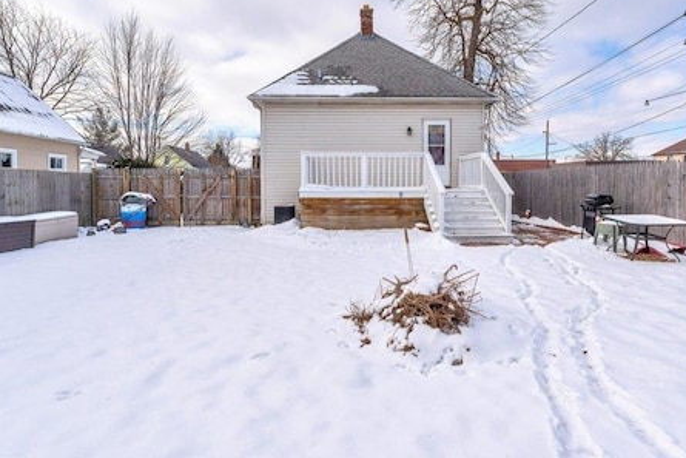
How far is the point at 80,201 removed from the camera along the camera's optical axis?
12297 mm

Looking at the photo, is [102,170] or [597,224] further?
[102,170]

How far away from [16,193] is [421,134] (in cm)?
1058

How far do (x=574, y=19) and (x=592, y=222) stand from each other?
9.63 metres

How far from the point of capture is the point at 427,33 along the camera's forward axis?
16.4m

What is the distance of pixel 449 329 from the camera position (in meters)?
3.33

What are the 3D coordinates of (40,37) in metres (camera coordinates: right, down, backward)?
(-17.82, -11.38, -22.14)

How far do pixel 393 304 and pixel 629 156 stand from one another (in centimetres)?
5084

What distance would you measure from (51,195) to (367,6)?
1148cm

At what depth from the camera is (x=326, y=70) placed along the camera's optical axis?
11.3m

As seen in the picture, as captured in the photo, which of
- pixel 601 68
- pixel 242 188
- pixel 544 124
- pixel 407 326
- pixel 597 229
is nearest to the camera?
pixel 407 326

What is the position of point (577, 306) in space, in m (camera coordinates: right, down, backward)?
(2.60, 0.84, -4.18)

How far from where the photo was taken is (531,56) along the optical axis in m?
15.4

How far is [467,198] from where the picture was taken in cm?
914

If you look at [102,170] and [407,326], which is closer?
[407,326]

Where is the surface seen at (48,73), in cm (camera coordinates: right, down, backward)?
(-1781, -953, -2289)

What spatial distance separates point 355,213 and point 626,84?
19.5m

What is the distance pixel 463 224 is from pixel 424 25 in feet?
39.9

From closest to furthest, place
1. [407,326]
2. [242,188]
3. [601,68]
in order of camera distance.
1. [407,326]
2. [242,188]
3. [601,68]

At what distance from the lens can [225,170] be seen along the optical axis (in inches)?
508

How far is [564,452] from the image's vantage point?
2.08 meters

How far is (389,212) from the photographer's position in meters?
9.29

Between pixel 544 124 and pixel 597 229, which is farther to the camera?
pixel 544 124
